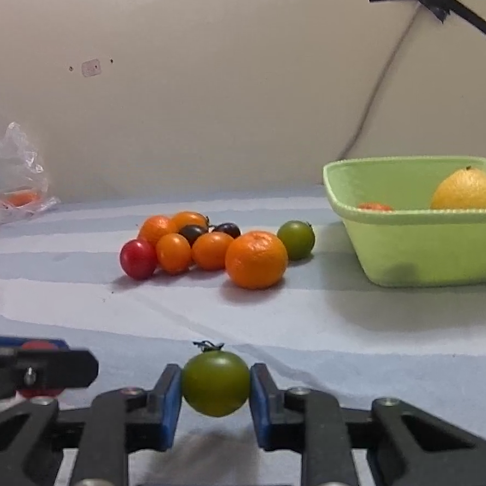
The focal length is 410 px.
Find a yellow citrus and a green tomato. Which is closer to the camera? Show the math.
Yellow citrus: at (471, 192), depth ~ 21.8 cm
Green tomato: at (214, 383), depth ~ 12.7 cm
Compare the depths: 12.7 < 21.8
Closer: green tomato
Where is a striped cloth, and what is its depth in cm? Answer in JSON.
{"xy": [468, 363], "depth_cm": 16.1}
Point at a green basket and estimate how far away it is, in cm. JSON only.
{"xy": [452, 254], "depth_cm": 19.6}
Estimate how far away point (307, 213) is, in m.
0.402
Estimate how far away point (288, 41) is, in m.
0.445
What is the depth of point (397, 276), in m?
0.227
